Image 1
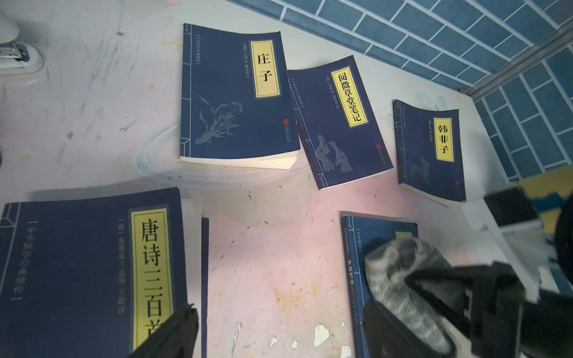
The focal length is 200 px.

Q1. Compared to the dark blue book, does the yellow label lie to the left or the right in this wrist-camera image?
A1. left

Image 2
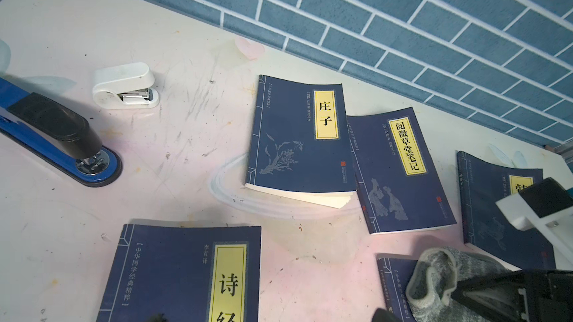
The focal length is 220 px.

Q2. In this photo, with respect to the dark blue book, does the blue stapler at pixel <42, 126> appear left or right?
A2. left

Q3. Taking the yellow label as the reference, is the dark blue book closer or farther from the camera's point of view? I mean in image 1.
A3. farther

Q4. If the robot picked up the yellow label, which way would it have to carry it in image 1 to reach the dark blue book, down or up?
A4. up

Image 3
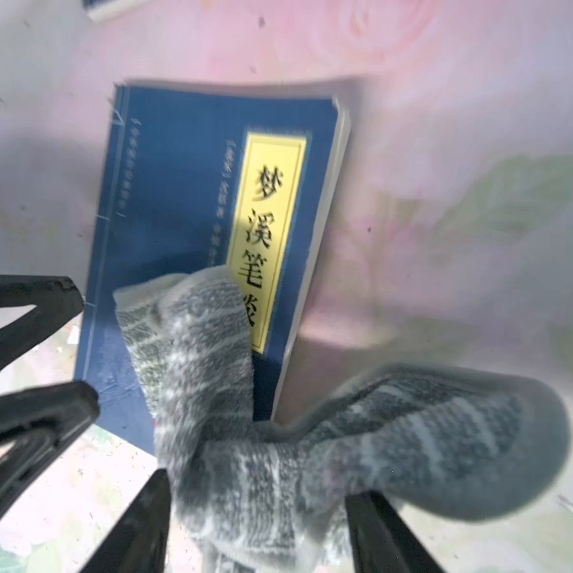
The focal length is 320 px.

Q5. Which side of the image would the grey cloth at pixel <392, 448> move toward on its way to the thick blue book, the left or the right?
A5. left

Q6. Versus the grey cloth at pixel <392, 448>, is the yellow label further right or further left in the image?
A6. left

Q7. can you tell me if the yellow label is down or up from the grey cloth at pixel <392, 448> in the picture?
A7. up

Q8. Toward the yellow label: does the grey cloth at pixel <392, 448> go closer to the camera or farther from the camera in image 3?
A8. farther

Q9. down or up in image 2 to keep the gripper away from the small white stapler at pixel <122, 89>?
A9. down

